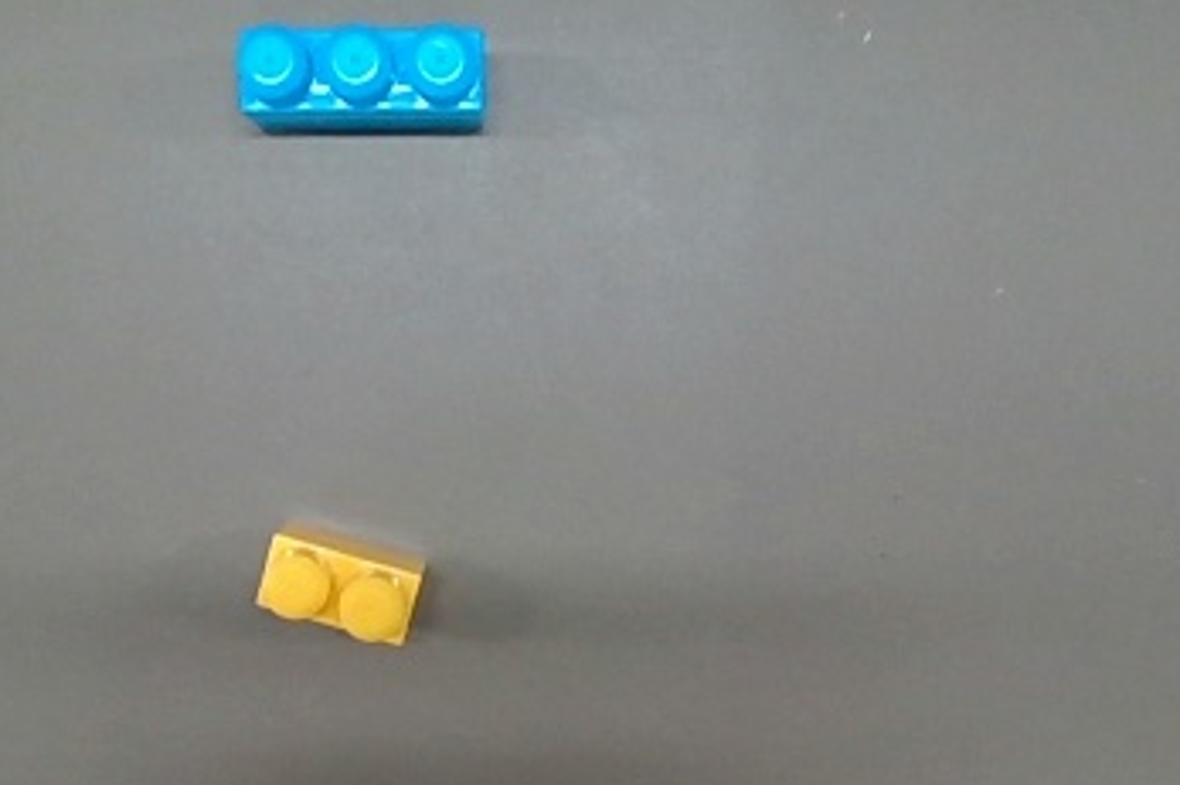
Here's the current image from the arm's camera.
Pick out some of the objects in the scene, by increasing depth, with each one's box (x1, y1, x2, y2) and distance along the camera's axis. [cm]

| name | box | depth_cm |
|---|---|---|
| blue toy brick | [235, 24, 486, 133] | 49.7 |
| yellow toy brick | [255, 527, 425, 646] | 52.6 |

